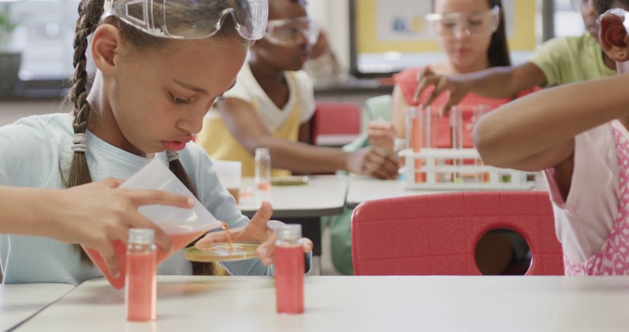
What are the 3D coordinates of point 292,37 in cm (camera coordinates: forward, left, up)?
(303, 8, 47)

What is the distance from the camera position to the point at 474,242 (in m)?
1.42

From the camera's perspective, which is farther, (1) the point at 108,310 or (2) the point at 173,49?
(2) the point at 173,49

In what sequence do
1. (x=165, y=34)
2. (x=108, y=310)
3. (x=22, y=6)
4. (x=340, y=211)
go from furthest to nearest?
(x=22, y=6) → (x=340, y=211) → (x=165, y=34) → (x=108, y=310)

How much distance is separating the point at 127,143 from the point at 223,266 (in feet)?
0.83

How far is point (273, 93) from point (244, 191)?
2.74 ft

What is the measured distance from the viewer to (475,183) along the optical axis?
2.31m

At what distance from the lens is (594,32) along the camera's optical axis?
6.68ft

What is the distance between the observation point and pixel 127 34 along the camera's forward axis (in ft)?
3.95

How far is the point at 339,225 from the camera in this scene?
262 centimetres

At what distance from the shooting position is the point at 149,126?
1.22 m

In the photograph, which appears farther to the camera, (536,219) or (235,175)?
(235,175)

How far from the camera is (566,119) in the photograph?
3.55 feet

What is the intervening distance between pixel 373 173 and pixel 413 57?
2.42m

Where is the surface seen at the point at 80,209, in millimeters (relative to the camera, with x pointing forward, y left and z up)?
(880, 249, -47)

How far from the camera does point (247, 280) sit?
1046 millimetres

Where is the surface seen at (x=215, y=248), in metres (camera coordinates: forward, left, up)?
(1.07, 0.13, -0.11)

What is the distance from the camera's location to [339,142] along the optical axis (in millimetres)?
3816

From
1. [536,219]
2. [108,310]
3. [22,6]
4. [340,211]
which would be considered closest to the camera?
[108,310]

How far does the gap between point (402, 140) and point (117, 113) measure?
5.15 feet

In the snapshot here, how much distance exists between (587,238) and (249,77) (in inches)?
76.4

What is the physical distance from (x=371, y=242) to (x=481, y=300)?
0.45 metres

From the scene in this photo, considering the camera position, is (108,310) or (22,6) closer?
(108,310)
